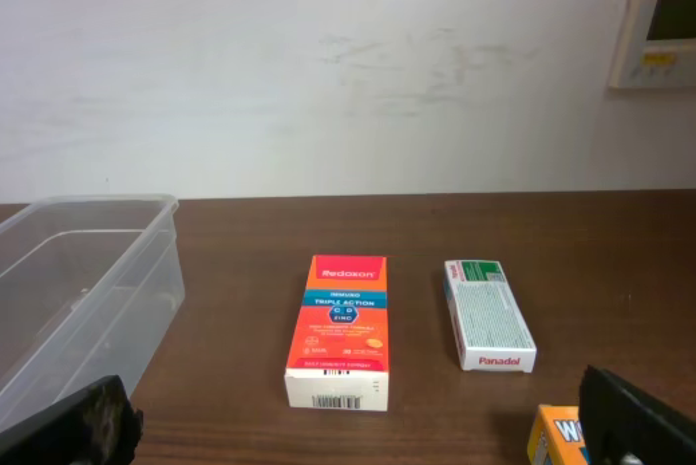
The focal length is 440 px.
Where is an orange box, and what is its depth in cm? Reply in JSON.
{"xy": [337, 366], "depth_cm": 28.6}
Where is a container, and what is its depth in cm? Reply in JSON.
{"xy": [43, 307], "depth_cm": 39.6}
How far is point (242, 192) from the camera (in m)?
0.65
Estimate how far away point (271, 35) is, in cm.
54.1
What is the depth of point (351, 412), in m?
0.30
